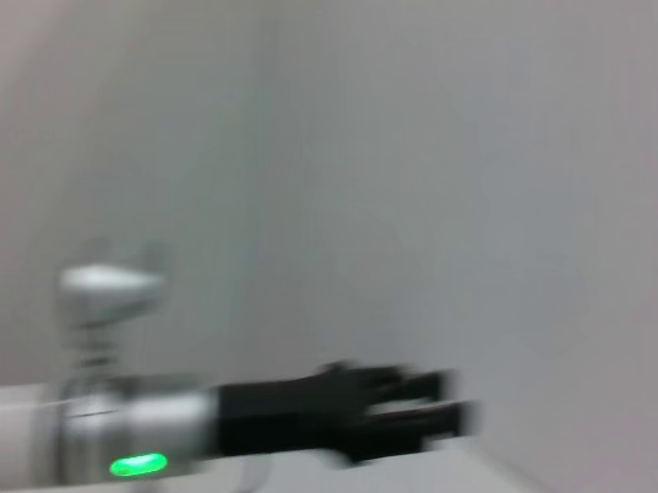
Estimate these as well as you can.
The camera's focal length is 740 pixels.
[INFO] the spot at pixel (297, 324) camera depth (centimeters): 118
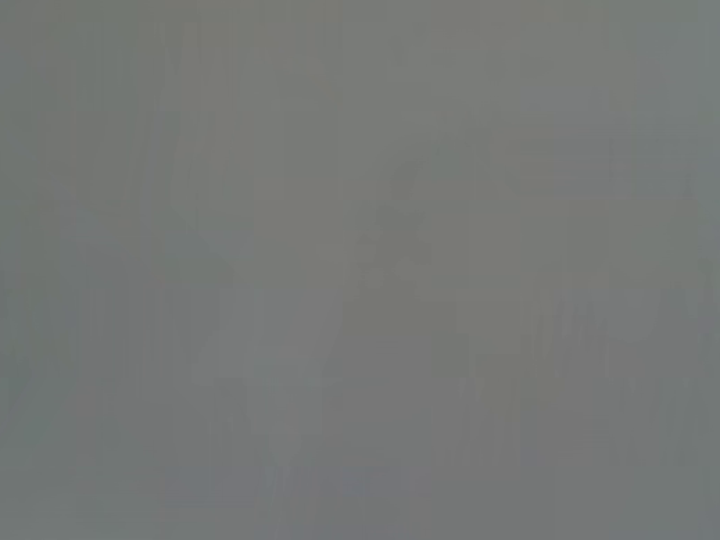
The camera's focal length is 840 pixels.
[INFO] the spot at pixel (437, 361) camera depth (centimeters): 41
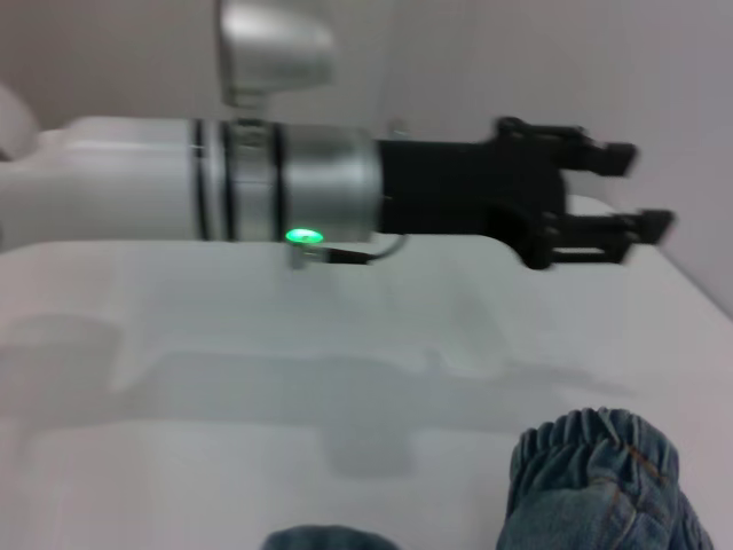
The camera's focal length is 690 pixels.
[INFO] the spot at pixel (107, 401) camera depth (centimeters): 36
